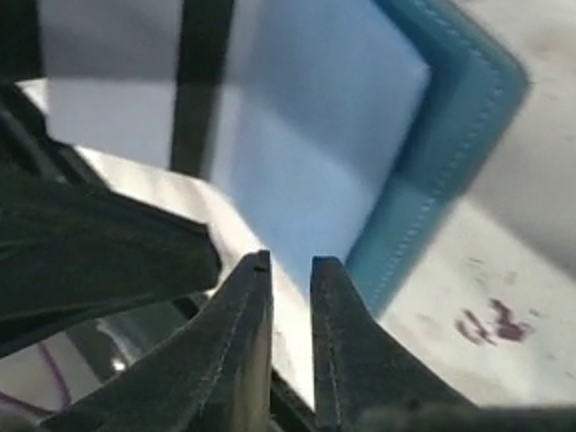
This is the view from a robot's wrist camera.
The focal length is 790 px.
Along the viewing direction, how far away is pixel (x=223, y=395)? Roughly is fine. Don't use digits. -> Nine centimetres
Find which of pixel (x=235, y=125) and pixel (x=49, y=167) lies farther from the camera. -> Pixel (x=49, y=167)
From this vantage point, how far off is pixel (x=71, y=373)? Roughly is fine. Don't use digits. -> Forty-nine centimetres
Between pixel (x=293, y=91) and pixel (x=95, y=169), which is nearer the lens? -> Pixel (x=293, y=91)
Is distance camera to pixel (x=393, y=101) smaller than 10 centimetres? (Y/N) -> N
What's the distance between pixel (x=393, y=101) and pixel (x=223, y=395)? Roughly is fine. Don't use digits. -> Nine centimetres
